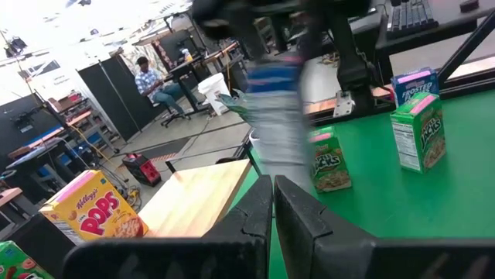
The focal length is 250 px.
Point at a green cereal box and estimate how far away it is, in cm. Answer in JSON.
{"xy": [416, 118], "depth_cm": 39.6}
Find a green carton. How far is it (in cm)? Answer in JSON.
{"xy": [19, 267], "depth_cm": 26.7}
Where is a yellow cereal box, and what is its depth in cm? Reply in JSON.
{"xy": [88, 210], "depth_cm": 33.0}
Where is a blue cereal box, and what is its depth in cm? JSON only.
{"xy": [416, 81], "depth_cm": 49.5}
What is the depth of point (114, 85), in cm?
539.8
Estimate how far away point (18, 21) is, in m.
4.43
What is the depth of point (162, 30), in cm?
557.0
